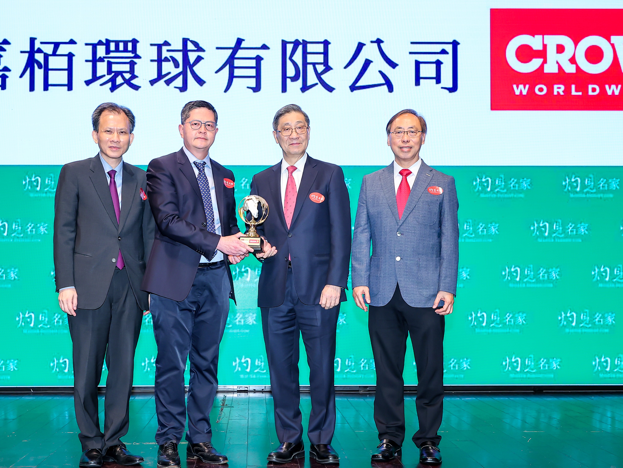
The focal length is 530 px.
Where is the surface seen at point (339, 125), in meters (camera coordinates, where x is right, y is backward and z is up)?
(0.23, -4.26, 0.87)

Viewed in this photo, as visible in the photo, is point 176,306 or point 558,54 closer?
point 176,306

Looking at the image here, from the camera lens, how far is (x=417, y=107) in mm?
4300

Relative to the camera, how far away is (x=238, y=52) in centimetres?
424

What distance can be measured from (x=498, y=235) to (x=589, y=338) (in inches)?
43.2

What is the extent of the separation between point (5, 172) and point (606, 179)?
4840 millimetres

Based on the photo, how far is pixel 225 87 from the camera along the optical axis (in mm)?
4245

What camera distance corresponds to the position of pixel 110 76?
165 inches

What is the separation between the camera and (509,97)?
4.33m

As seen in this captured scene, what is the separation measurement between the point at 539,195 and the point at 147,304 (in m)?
3.23

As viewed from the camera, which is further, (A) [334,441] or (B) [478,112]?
(B) [478,112]

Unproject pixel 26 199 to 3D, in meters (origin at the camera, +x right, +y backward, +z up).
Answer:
(-2.27, -4.18, 0.28)

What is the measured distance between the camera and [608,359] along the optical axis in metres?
4.32

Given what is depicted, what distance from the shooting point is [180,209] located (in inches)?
103

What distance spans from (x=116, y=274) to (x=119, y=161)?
0.60 m

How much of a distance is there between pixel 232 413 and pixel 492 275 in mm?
2308

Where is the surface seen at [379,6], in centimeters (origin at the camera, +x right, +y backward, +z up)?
(55, -429, 184)

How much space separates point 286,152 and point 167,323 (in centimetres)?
104

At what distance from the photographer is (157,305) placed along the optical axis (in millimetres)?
2584

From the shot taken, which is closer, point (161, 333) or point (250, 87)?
point (161, 333)

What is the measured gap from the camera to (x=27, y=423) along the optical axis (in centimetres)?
333
